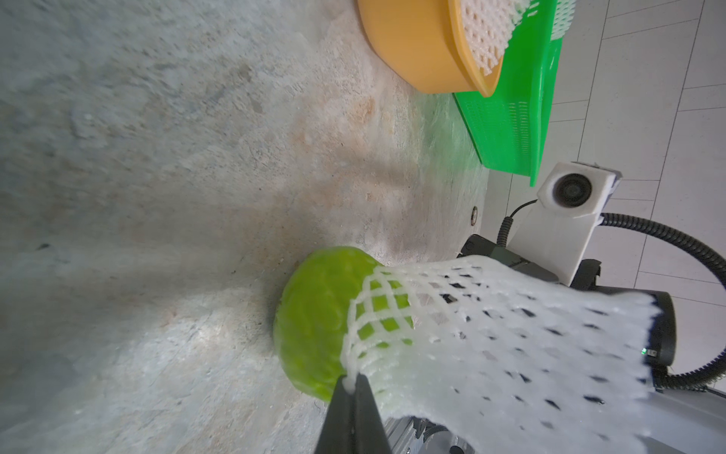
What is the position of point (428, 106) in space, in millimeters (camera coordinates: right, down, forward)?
(81, -131, 270)

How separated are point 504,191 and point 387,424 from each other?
23.20 inches

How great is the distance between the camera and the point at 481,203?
591 millimetres

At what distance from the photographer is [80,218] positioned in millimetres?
77

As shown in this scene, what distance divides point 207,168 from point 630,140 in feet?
2.527

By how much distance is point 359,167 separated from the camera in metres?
0.187

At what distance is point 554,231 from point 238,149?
233 millimetres

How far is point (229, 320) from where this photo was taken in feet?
0.398

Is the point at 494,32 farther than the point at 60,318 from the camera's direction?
Yes

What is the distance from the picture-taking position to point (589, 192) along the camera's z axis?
190 mm

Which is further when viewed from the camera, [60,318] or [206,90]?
[206,90]

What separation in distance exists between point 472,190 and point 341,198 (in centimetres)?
41.2

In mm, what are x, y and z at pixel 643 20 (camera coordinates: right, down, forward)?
(568, -399, 496)

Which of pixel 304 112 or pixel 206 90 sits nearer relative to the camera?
pixel 206 90

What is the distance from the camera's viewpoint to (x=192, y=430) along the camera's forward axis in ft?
0.376

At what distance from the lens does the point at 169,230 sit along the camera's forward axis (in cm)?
9.6

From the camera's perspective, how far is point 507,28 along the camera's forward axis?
210 millimetres
